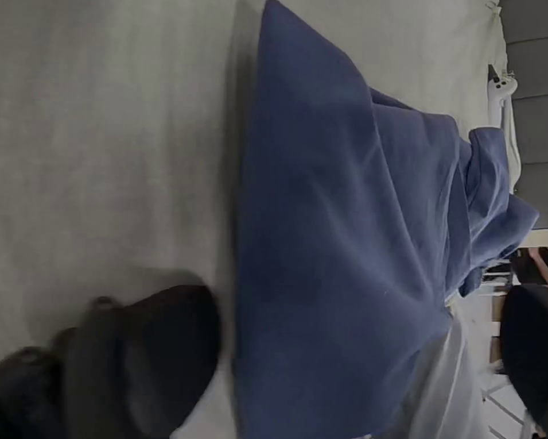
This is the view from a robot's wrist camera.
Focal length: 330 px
[request] What's the camera's distance to the point at column 207, row 74?
(A) 2.6 centimeters
(B) 5.0 centimeters
(C) 9.6 centimeters
[reply] C
[request] Say the depth of the point at column 200, row 351.
(A) 4.2 centimeters
(B) 9.2 centimeters
(C) 20.1 centimeters
(D) 1.9 centimeters
[reply] B
[request] Tell me the distance between the camera and the point at column 182, row 116.
(A) 4.2 centimeters
(B) 9.2 centimeters
(C) 1.9 centimeters
[reply] B
[request] What is the depth value of the point at column 95, row 28?
(A) 3.3 centimeters
(B) 6.8 centimeters
[reply] B
[request] Calculate the distance from the point at column 299, row 5 to the point at column 166, row 116.
(A) 27.6 centimeters
(B) 8.4 centimeters
(C) 50.3 centimeters
(D) 15.2 centimeters
[reply] B
[request] What's the spatial distance between the point at column 207, row 74 and the point at column 95, row 28?
(A) 3.9 centimeters
(B) 2.2 centimeters
(C) 6.9 centimeters
(D) 1.2 centimeters
[reply] A
